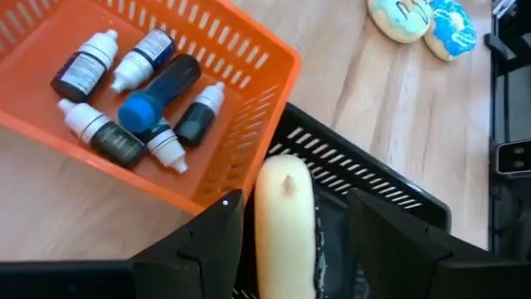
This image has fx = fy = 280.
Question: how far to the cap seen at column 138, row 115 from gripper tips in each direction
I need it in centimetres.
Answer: left: 7.6 centimetres / up: 2.3 centimetres / forward: 4.3 centimetres

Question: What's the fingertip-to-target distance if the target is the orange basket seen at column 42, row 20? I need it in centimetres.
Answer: 17.9 centimetres

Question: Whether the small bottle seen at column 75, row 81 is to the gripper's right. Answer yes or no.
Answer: no

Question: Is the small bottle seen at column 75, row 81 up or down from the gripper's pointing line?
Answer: up

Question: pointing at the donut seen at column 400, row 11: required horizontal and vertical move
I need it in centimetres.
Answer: right: 13.3 centimetres / up: 9.1 centimetres

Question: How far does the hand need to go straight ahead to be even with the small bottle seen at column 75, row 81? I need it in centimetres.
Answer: 5.8 centimetres

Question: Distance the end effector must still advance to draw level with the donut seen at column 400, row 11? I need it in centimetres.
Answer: 24.1 centimetres

